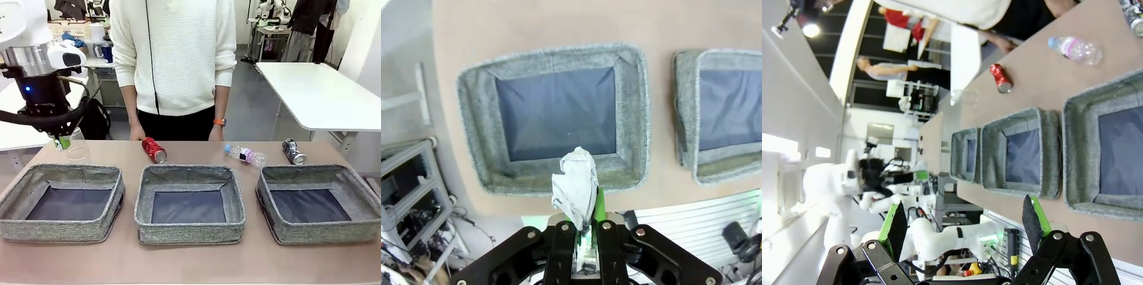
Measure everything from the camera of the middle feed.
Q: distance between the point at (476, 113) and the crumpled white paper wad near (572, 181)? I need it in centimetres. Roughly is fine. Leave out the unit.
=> 30
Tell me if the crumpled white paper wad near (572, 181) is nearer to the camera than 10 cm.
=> No.
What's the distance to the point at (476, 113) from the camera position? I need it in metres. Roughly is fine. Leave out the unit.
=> 0.36
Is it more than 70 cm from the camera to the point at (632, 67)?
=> No.
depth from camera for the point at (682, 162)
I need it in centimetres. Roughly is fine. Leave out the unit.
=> 38
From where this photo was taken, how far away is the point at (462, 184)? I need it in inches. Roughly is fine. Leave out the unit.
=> 59
